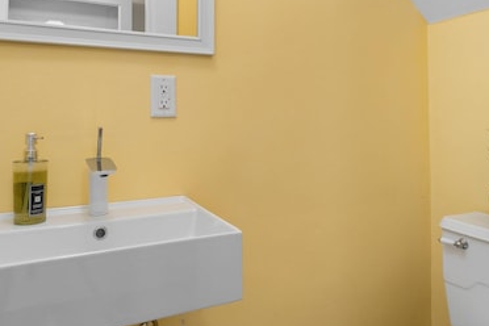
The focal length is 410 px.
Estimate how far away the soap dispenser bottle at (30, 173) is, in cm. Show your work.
Edge pixels: (30, 132), (30, 225)
Physical size ≈ 21.7 cm
Size in the image = 225 − 132 = 93 px
Depth = focal length × physical size ÷ size in the image = 410 × 21.7 ÷ 93 = 95.7 cm
